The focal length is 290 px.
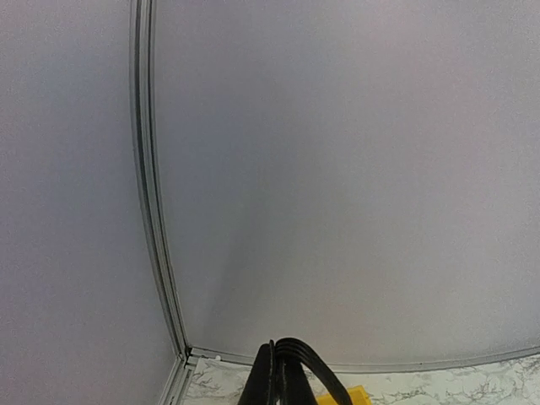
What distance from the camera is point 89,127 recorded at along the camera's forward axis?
314 millimetres

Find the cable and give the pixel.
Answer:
(324,380)

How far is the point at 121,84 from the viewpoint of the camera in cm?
36.7

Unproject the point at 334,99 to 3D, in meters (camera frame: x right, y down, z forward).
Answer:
(0.087, -0.160, 0.393)

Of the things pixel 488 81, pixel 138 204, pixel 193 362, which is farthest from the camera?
pixel 193 362

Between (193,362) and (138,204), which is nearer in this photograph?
(138,204)

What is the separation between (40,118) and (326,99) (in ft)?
1.234

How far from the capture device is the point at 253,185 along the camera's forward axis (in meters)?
0.465

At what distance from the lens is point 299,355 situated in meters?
0.085

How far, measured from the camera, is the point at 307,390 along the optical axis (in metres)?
0.063

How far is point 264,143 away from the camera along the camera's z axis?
434 mm

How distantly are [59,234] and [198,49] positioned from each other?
32.6 centimetres

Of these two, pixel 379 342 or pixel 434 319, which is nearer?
pixel 434 319

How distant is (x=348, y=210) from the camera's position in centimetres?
46.5

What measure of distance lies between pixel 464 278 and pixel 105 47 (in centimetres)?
76.5

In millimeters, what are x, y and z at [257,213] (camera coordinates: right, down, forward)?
(-30, 8, 485)

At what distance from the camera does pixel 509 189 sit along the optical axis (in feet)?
1.350

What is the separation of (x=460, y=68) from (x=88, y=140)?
553 millimetres
